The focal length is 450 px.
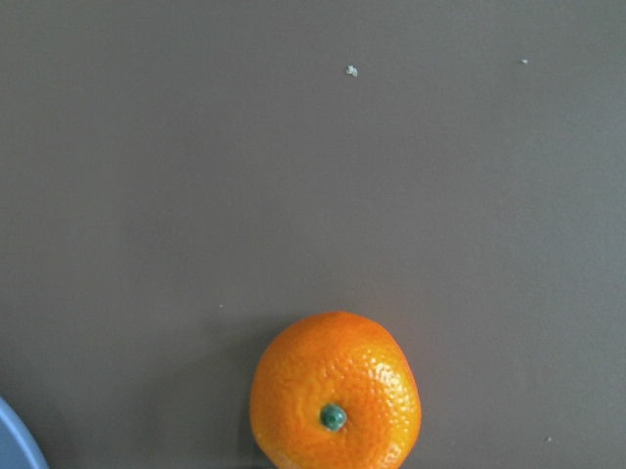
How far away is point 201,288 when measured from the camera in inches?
9.16

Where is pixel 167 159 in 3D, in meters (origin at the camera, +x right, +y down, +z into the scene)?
(-0.076, -0.038, 0.235)

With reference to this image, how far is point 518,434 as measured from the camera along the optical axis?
218 mm

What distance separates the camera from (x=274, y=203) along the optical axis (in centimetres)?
23.0

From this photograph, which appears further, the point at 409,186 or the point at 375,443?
the point at 409,186

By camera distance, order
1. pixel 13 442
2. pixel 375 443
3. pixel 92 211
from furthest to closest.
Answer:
1. pixel 92 211
2. pixel 13 442
3. pixel 375 443

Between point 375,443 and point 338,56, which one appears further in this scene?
point 338,56

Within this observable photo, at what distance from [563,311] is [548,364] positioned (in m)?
0.027

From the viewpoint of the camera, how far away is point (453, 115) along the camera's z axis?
224 millimetres

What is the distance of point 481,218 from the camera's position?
22.2 cm

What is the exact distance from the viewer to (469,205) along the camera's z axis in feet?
0.729

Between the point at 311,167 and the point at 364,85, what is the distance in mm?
49

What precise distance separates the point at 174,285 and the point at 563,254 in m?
0.194

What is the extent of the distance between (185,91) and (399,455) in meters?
0.198

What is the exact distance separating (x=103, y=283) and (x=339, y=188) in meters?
0.133

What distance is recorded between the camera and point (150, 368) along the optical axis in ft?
0.766

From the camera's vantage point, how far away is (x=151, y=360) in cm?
23.4

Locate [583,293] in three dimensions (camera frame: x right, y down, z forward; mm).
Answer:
(129, 29, 217)

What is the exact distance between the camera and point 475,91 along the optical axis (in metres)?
0.223

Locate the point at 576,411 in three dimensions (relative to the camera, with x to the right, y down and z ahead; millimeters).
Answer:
(126, 86, 216)

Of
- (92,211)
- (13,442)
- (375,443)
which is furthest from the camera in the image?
(92,211)

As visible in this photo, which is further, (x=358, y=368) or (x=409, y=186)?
(x=409, y=186)
